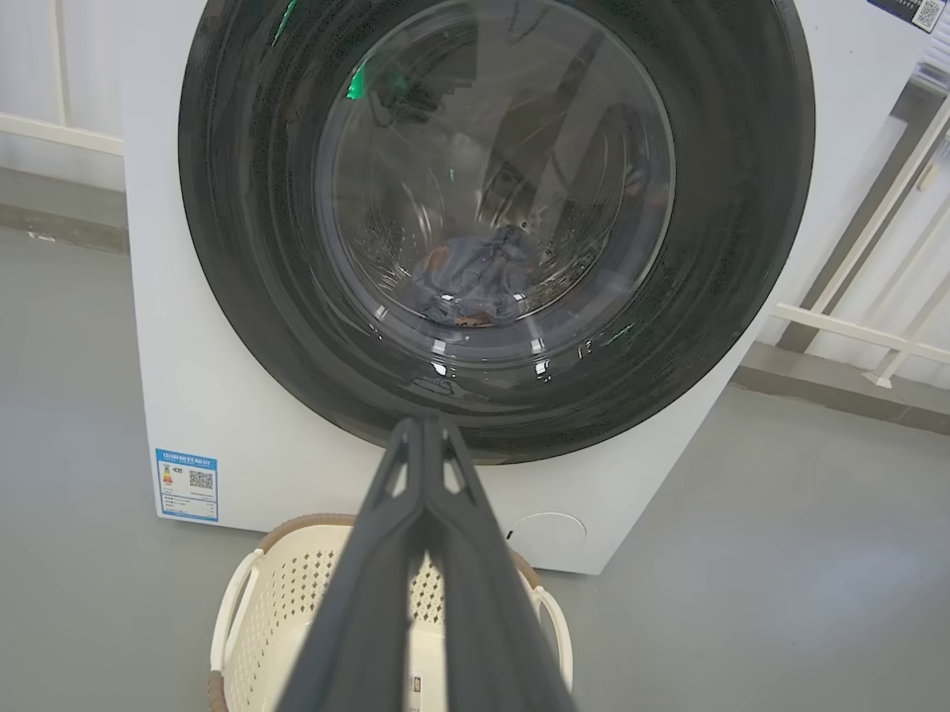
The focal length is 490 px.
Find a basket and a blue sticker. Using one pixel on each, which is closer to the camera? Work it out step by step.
Basket: pixel (270, 601), depth ≈ 45.4 cm
Blue sticker: pixel (187, 471), depth ≈ 51.8 cm
Compare the depths: 45.4 < 51.8
Closer: basket
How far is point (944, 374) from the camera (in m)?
1.097
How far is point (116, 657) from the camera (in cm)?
44.2
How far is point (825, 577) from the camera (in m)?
0.733
